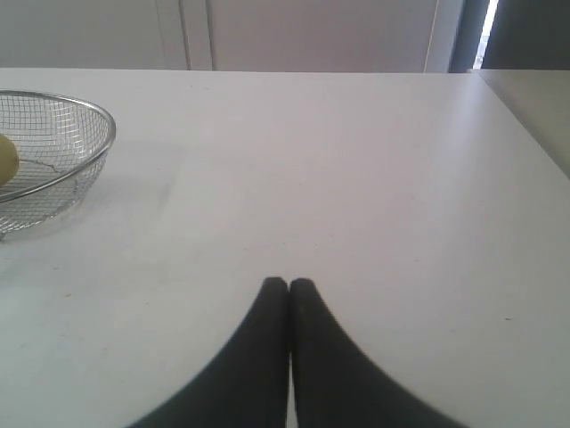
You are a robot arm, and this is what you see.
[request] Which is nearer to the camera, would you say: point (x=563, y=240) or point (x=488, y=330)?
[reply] point (x=488, y=330)
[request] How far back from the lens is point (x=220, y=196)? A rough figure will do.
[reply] around 43 centimetres
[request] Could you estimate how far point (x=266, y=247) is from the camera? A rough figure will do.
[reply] around 37 centimetres
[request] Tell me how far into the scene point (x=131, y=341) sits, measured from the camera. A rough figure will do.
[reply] around 29 centimetres
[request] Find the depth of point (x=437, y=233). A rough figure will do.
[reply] around 39 centimetres
